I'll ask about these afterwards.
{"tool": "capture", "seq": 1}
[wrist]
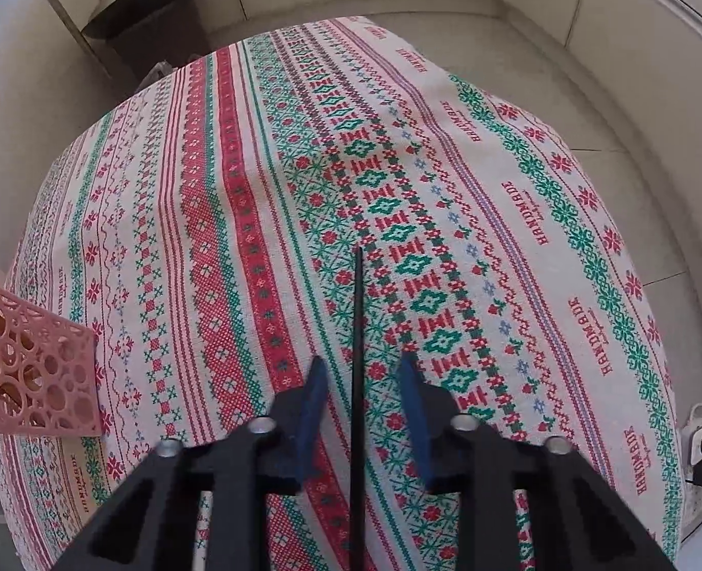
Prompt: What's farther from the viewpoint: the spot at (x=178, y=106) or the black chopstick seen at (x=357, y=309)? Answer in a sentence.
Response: Checking the spot at (x=178, y=106) against the black chopstick seen at (x=357, y=309), the farther from the camera turns out to be the spot at (x=178, y=106).

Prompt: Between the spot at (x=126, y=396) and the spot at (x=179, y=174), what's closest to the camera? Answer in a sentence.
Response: Comparing the spot at (x=126, y=396) with the spot at (x=179, y=174), the nearer to the camera is the spot at (x=126, y=396).

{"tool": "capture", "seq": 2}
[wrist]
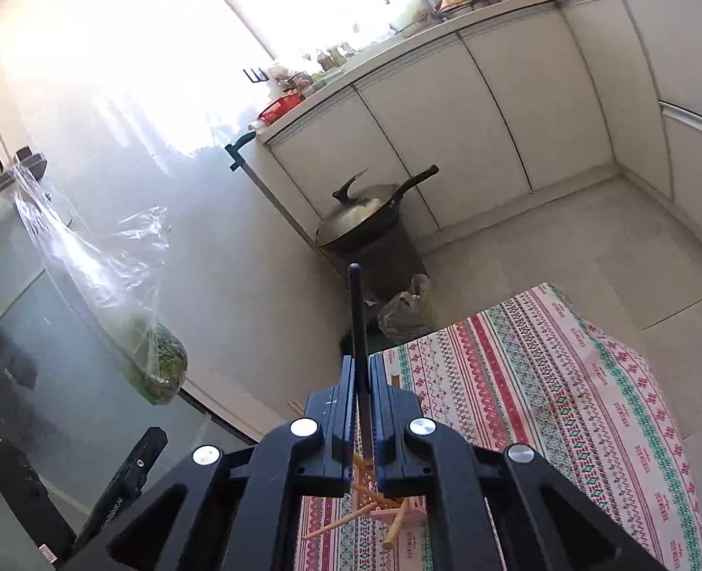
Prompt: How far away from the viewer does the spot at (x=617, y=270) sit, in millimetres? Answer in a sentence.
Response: The camera is separated from the spot at (x=617, y=270) by 645 mm.

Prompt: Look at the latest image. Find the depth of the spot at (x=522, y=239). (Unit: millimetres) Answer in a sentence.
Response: Looking through the camera, the spot at (x=522, y=239) is about 988 mm away.

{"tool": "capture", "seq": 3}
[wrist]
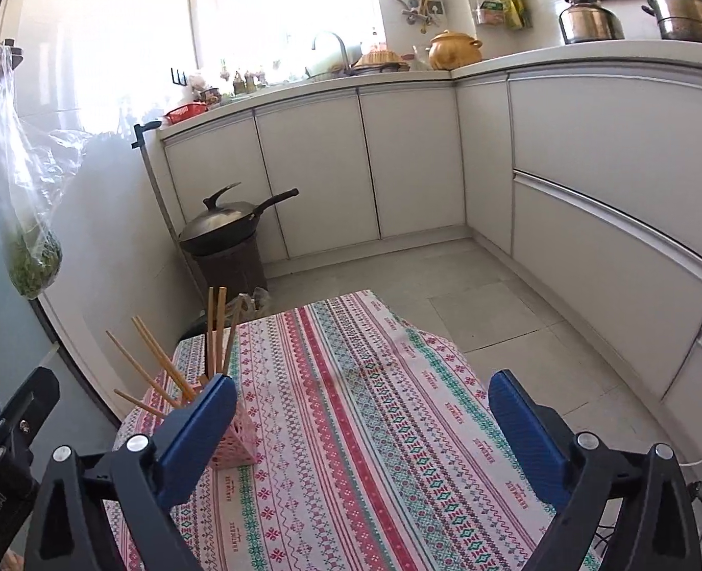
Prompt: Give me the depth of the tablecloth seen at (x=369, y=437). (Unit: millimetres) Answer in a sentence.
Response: The range from the camera to the tablecloth seen at (x=369, y=437) is 363 mm.

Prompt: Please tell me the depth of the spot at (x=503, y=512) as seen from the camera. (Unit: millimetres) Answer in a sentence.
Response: From the lens, the spot at (x=503, y=512) is about 233 mm away.

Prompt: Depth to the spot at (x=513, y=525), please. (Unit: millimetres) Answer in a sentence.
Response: The camera sees the spot at (x=513, y=525) at a depth of 215 mm.

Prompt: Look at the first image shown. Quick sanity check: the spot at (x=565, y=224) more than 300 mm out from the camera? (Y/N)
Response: N

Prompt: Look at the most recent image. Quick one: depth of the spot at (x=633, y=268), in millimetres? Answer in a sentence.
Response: The z-distance from the camera to the spot at (x=633, y=268) is 459 mm.

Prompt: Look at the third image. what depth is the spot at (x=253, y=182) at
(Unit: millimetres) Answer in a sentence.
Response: The spot at (x=253, y=182) has a depth from the camera of 1141 mm.

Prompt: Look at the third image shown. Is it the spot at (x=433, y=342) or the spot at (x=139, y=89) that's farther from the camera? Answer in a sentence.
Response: Checking the spot at (x=433, y=342) against the spot at (x=139, y=89), the farther from the camera turns out to be the spot at (x=139, y=89).

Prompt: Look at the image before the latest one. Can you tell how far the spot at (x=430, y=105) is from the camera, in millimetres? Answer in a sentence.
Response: From where the picture was taken, the spot at (x=430, y=105) is about 889 mm away.

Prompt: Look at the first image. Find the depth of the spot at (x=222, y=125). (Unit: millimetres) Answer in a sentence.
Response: In camera coordinates, the spot at (x=222, y=125) has a depth of 180 mm.

